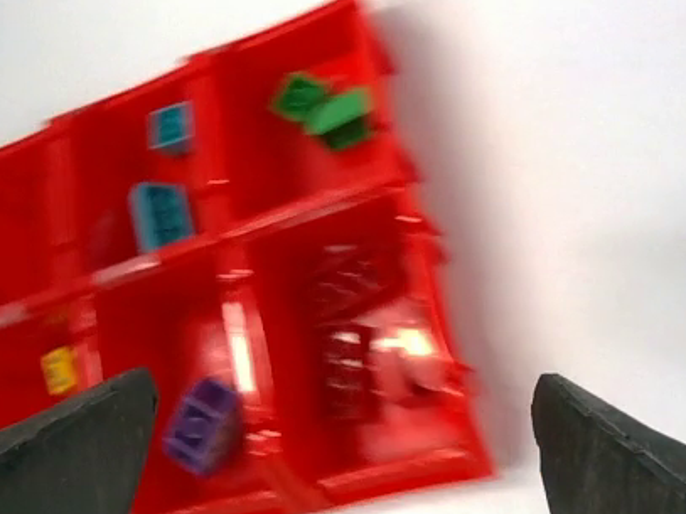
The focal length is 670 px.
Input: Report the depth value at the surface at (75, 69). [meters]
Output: Close to 0.61 meters.
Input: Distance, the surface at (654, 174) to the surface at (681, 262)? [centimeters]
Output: Best guess: 6 centimeters.
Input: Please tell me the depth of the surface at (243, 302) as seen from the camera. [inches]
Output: Roughly 16 inches from the viewpoint.
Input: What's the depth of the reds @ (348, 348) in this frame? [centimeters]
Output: Depth: 44 centimeters.
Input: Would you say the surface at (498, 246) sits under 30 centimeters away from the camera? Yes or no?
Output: no
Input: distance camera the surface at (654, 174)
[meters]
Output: Looks like 0.40 meters.
